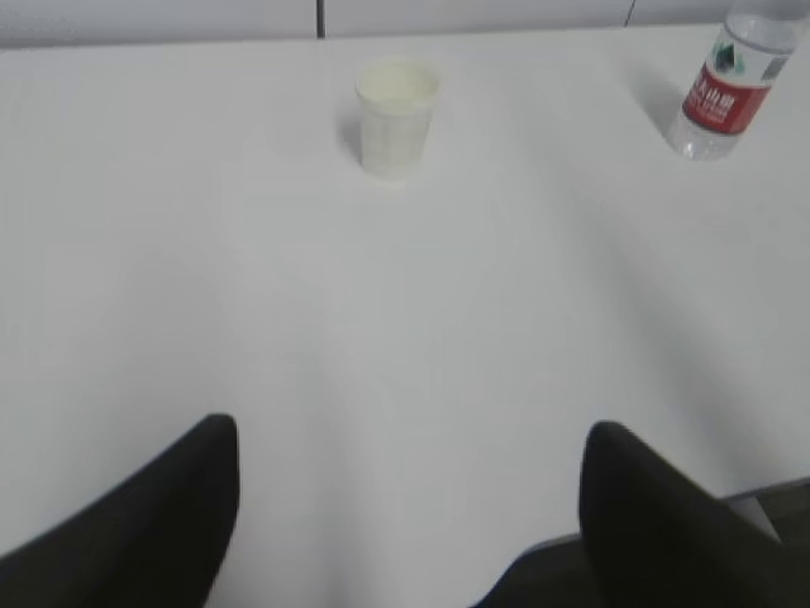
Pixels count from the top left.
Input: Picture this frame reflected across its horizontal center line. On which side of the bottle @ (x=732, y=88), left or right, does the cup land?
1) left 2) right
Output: 1)
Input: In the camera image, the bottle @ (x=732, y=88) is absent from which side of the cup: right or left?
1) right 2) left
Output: 2)
